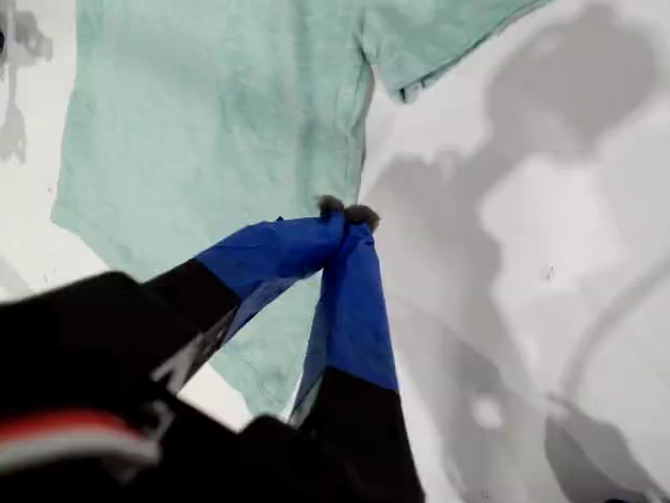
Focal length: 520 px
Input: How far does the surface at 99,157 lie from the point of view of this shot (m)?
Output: 0.409 m.
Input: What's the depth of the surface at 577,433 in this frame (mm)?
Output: Approximately 228 mm.
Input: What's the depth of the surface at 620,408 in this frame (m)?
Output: 0.218 m from the camera.
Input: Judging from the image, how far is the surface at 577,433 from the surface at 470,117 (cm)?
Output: About 14.8 cm apart.
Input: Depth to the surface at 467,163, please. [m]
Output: I'd say 0.246 m.
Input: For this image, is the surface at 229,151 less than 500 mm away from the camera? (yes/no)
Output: yes
